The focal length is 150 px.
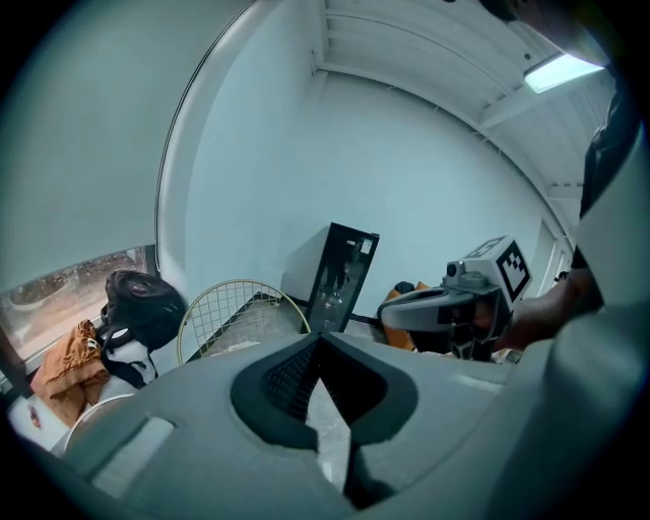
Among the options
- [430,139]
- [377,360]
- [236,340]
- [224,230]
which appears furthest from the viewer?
[430,139]

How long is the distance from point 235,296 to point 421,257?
1.913 m

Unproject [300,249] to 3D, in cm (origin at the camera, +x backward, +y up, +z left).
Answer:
(-160.1, 8.9, 22.2)

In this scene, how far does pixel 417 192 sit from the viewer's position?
1379 mm

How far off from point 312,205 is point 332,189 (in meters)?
0.258

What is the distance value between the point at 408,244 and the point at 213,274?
175.2 cm

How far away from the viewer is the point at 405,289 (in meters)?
1.567

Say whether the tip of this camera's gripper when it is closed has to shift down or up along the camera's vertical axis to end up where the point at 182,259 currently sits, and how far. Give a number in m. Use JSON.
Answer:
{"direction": "up", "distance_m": 0.045}

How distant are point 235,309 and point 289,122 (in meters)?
1.799

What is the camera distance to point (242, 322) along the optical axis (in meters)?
1.265

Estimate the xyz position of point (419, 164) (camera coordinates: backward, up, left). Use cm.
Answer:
(-130.4, 98.7, -103.7)

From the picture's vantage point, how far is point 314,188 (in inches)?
56.77

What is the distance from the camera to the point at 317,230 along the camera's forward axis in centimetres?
154.3

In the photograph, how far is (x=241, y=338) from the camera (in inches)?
43.38

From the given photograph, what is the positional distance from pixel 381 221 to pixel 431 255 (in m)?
0.714

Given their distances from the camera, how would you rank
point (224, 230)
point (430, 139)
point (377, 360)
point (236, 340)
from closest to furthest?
point (377, 360), point (224, 230), point (236, 340), point (430, 139)

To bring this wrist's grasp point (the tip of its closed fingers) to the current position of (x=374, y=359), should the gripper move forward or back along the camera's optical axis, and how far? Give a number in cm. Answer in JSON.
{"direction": "back", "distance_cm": 4.8}

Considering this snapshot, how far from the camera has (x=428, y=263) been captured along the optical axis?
154.0 cm

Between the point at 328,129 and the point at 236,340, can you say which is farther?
the point at 328,129

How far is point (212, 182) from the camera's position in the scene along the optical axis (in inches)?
24.42

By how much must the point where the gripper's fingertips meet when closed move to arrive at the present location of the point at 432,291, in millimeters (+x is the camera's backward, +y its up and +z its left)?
(-69, 7, -142)

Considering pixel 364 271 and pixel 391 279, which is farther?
pixel 391 279

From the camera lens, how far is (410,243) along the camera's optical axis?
150.6 cm

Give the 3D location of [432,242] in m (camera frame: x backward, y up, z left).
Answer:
(-1.484, 0.172, -1.229)

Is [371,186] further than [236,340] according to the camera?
Yes

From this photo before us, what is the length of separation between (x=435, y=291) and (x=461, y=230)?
78.22 inches

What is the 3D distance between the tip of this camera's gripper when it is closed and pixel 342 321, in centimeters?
133.9
